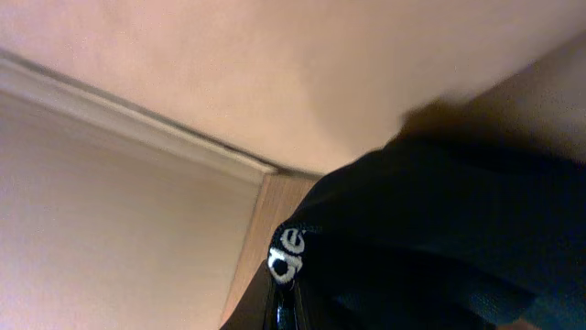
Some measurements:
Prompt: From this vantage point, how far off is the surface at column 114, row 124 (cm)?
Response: Close to 44.7 centimeters.

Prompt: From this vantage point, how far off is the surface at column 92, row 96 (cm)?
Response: Close to 44.1 centimeters.

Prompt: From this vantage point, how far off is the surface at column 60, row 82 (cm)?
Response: Close to 44.3 centimeters.

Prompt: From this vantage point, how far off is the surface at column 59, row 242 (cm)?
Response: Close to 41.7 centimeters.

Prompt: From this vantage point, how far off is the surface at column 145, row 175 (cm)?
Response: Close to 47.3 centimeters.

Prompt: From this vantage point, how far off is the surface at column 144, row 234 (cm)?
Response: Close to 47.7 centimeters.

